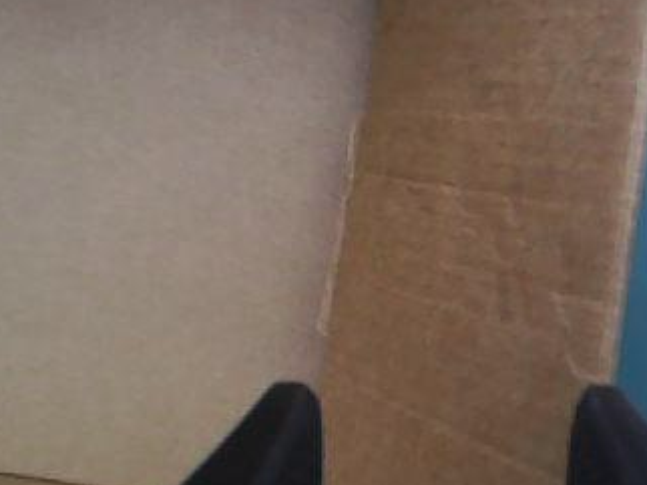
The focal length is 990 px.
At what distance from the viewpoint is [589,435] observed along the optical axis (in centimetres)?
10.5

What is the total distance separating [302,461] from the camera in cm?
10.7

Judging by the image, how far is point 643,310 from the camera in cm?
27.9

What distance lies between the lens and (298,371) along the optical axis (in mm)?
233
